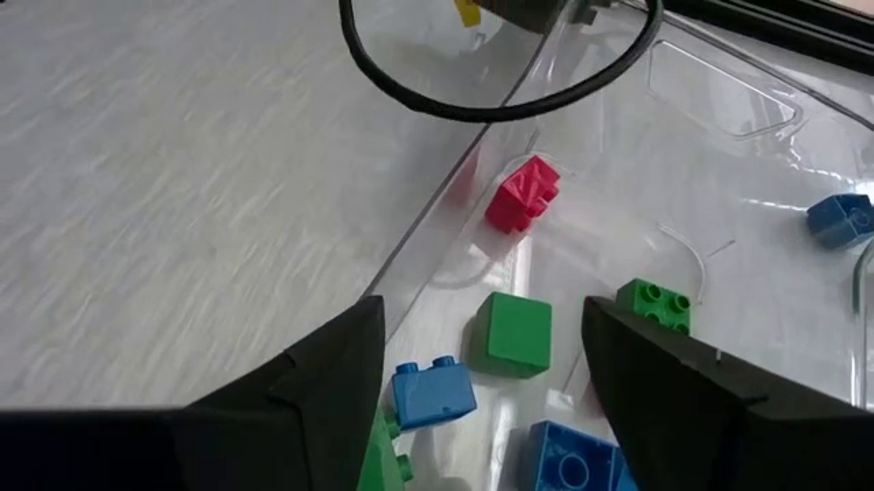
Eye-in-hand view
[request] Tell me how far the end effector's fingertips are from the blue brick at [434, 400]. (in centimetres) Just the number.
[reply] 8.3
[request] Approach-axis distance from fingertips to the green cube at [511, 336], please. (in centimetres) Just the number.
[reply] 8.2
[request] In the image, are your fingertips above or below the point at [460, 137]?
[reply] below
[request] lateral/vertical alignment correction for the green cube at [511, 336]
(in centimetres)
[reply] 2.3 to the right, 5.5 down
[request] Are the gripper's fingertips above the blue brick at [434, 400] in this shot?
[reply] yes
